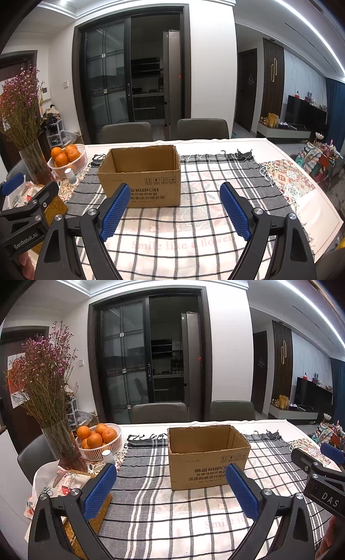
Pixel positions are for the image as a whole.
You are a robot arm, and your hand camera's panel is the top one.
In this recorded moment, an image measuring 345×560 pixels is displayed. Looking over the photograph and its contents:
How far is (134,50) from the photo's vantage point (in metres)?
2.747

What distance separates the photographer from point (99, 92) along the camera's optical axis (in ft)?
4.805

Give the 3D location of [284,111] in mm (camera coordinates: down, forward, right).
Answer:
(-872, 2271, 2592)

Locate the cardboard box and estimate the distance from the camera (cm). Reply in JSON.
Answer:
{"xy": [142, 172], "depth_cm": 32.0}

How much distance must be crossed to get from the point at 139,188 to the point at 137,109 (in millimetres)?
3379

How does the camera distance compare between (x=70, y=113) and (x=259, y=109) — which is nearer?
(x=70, y=113)

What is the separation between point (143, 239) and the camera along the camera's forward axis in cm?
29.5

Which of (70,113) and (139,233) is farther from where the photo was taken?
(70,113)

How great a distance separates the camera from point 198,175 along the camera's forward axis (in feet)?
1.757

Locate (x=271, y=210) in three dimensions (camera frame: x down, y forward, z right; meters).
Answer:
(0.218, 0.335, 0.336)

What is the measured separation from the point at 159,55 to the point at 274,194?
3.717 metres

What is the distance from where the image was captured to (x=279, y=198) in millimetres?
369

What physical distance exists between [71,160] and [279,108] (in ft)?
11.591

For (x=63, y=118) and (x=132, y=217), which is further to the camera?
(x=63, y=118)

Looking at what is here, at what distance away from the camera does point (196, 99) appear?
1.506 metres

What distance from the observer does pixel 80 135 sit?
1575 millimetres

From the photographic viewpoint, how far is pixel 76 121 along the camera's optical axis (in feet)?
4.929

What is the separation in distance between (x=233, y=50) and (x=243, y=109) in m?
2.227
